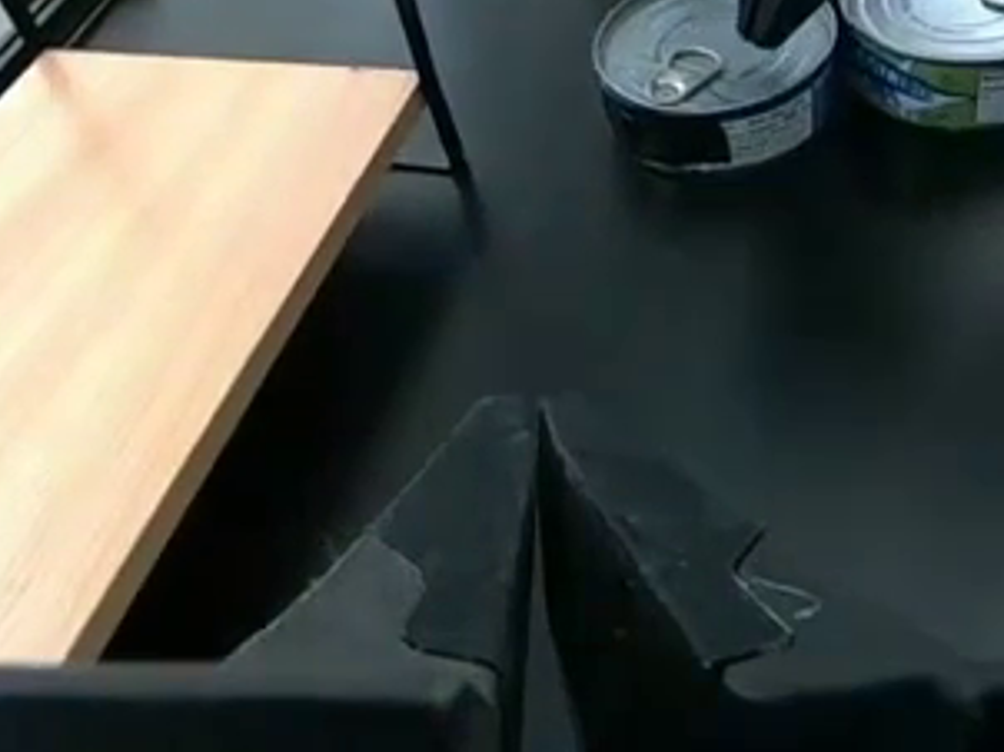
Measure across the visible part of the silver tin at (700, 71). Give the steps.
Actual span ≈ 8.0 cm
Edges: (596, 71), (829, 71)
Span in pixels = 829 - 596 = 233 px
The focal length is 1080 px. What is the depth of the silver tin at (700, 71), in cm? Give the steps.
Depth = focal length × actual span / span in pixels = 1080 × 8.0 / 233 = 37.1 cm
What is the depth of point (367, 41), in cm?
50.6
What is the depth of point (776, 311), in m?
0.341
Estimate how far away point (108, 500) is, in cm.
30.1
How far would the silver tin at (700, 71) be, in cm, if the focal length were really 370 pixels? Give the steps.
Depth = focal length × actual span / span in pixels = 370 × 8.0 / 233 = 12.7 cm
